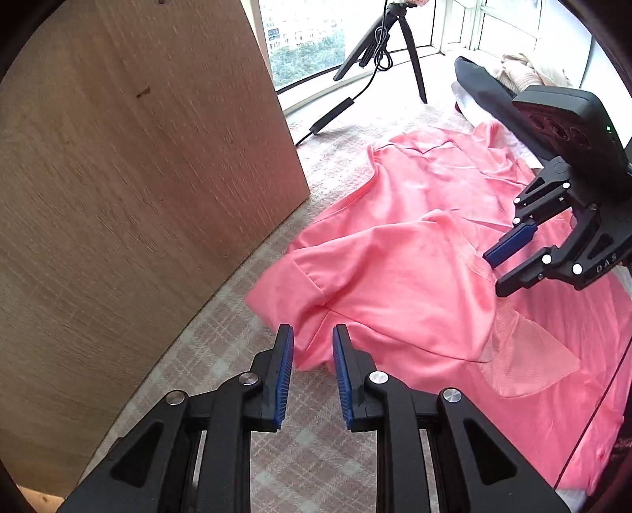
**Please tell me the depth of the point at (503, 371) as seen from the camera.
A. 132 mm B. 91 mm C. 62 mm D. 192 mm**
A

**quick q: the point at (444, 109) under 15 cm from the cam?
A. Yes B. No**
B

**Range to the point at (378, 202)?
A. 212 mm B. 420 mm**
A

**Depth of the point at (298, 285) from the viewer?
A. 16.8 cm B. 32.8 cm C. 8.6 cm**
A

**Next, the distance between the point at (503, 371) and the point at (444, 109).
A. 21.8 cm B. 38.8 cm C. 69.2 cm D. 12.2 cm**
B

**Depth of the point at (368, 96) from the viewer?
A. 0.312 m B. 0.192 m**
A

